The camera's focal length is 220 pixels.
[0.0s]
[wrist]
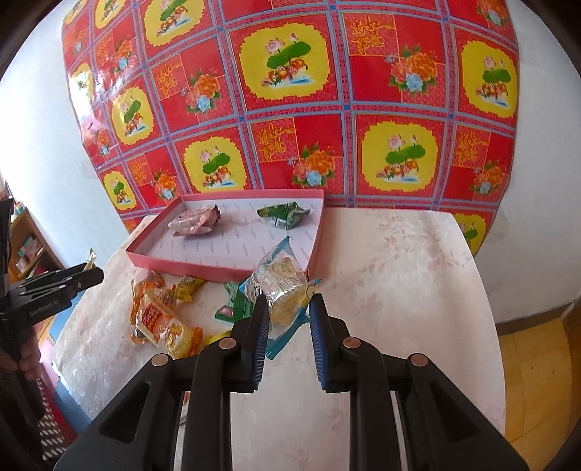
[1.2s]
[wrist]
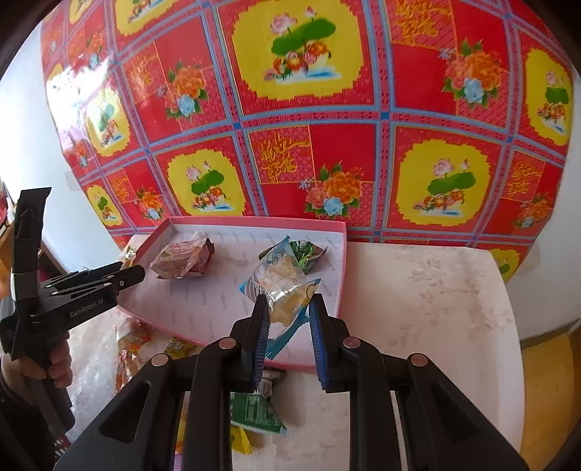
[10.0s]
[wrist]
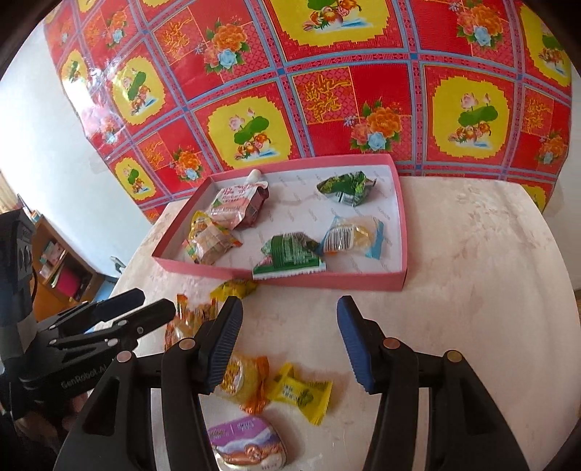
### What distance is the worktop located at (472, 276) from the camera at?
It's about 14.4cm away.

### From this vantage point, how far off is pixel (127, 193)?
It's about 41.1cm away.

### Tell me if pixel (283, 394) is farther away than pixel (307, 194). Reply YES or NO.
NO

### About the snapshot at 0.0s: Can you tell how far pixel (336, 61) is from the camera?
It's 20.2cm away.

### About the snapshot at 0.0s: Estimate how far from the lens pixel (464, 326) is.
I'd say 15.7cm.

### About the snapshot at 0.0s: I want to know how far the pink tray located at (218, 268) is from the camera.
I'd say 22.6cm.

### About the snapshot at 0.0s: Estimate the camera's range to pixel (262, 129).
About 28.5cm from the camera.

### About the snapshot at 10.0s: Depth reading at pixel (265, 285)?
I'd estimate 20.5cm.

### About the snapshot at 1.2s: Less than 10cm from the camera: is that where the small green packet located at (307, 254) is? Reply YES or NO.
NO

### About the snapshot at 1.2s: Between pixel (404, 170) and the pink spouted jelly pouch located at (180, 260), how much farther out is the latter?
Around 3.3cm, I think.

